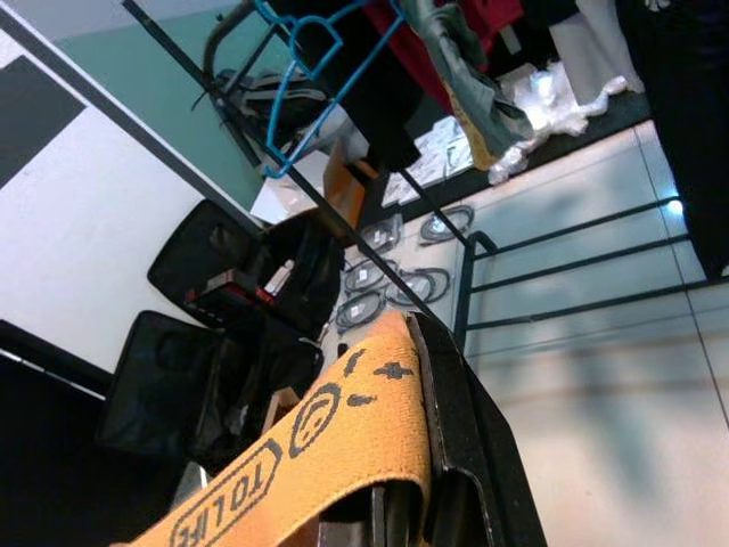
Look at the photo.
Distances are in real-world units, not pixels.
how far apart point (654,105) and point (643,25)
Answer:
Somewhere around 102 mm.
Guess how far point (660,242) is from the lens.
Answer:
Roughly 910 mm.
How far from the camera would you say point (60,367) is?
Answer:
1242 mm from the camera.
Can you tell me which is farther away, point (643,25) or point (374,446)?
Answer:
It's point (643,25).
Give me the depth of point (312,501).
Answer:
Maybe 67 mm.
